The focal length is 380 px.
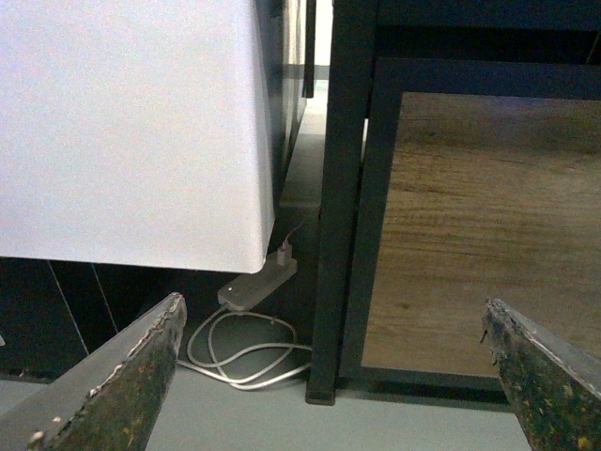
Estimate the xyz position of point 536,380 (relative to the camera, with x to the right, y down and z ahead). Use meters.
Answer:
(0.050, 0.032, 0.079)

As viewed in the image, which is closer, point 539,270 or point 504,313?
point 504,313

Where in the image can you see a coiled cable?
[249,323]

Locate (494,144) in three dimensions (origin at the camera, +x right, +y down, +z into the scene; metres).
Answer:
(0.194, -0.085, 0.370)

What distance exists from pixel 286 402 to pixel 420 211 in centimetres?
45.5

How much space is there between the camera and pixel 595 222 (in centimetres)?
40.6

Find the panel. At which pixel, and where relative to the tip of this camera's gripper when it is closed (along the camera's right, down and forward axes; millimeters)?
[470, 217], offset (181, -35, 314)

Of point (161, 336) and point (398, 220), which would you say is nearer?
point (161, 336)

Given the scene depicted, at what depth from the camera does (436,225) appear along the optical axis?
0.426 meters

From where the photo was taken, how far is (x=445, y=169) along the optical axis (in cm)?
38.9

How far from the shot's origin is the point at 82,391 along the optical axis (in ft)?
0.209

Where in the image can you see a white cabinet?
(130, 123)

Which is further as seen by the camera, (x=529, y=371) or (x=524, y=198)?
(x=524, y=198)

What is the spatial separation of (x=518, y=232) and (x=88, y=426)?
1.501 ft

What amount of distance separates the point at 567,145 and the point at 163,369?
0.422m

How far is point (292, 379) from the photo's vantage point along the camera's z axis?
28.37 inches

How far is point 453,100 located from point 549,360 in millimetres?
328

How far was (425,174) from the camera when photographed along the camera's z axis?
1.291ft

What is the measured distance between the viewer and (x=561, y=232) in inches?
16.37

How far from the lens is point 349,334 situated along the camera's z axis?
54.1 centimetres
